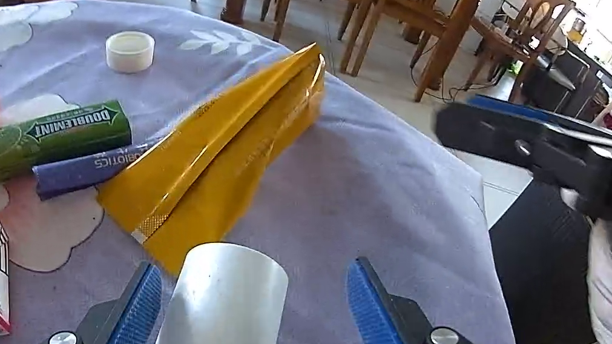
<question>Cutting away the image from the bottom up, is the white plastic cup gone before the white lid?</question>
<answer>yes</answer>
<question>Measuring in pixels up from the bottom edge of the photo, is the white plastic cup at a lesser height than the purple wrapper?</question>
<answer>yes</answer>
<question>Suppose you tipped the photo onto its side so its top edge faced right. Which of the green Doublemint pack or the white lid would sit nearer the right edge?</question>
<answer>the white lid</answer>
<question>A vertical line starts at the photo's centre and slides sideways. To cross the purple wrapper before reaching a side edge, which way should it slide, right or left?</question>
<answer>left</answer>
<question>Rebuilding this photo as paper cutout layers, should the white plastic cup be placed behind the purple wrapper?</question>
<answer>no</answer>
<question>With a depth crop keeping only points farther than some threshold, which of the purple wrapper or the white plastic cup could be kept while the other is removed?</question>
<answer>the purple wrapper</answer>
